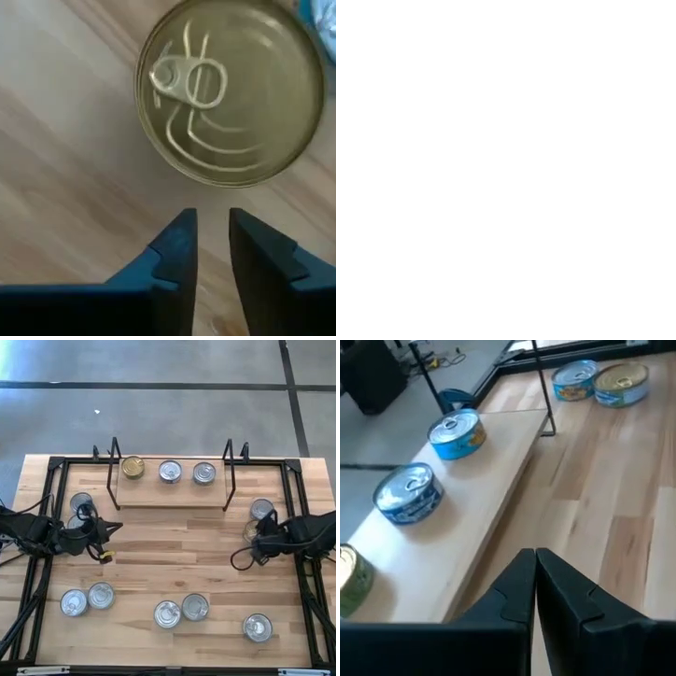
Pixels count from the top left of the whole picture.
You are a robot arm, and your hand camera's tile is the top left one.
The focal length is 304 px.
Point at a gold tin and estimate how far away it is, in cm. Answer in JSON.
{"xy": [231, 86], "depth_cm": 13.6}
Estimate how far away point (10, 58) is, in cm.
15.0
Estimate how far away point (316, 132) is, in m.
0.139
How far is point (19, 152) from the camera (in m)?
0.154
